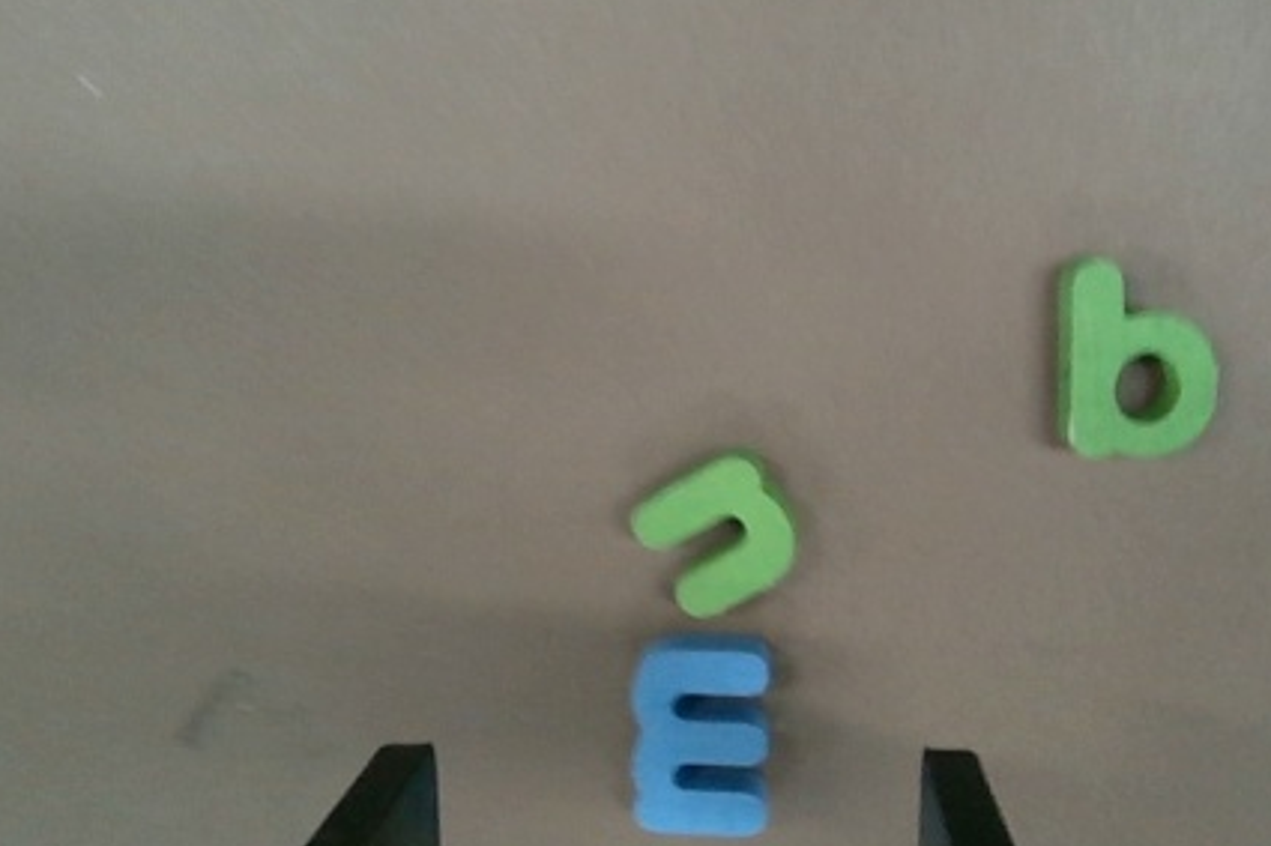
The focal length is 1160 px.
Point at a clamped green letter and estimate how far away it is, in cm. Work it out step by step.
Position in the image: (1102, 336)
Edge pixels: (1060, 357), (1215, 357)
Size in the image = 1215 - 1060 = 155 px
Actual size ~ 2.5 cm
Distance from the camera = focal length * actual size / size in the image = 1160 * 2.5 / 155 = 18.7 cm
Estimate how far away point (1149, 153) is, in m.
0.19
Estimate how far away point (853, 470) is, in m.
0.20
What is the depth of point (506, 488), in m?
0.20
